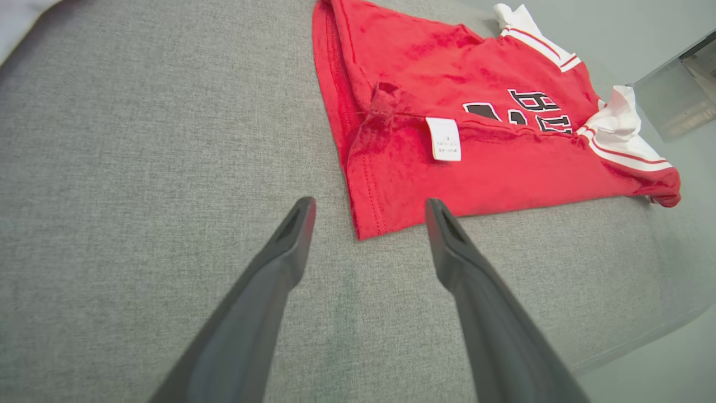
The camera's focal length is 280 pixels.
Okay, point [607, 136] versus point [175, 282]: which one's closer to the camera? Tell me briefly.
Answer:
Point [175, 282], it seems.
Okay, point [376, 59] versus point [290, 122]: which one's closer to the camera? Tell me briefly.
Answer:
Point [290, 122], it seems.
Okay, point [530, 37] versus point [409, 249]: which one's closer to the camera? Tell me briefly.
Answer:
Point [409, 249], it seems.
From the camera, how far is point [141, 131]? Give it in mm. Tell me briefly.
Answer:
I'd say 151 mm.
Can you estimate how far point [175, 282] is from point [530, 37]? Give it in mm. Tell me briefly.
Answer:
I'd say 442 mm.
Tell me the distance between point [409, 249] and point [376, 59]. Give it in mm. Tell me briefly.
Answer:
It's about 163 mm.
